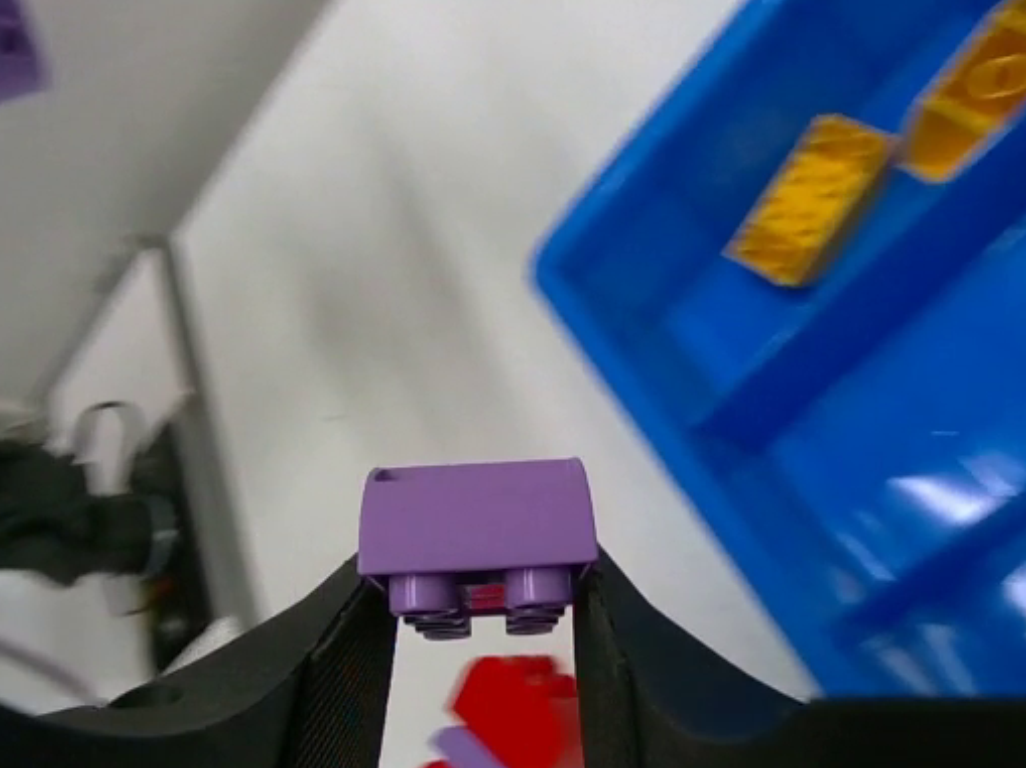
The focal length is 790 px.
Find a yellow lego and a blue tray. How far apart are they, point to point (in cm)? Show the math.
Yellow lego: at (805, 214), depth ≈ 30.2 cm
Blue tray: at (916, 444), depth ≈ 28.3 cm
Gap in the image plane ≈ 9.5 cm
Depth gap = 30.2 - 28.3 = 1.9 cm
Distance = √(gap in the image plane² + depth gap²) = √(9.5² + 1.9²) = 9.7 cm
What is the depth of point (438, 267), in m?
0.477
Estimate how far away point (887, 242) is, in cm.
24.8
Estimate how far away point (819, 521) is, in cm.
30.0
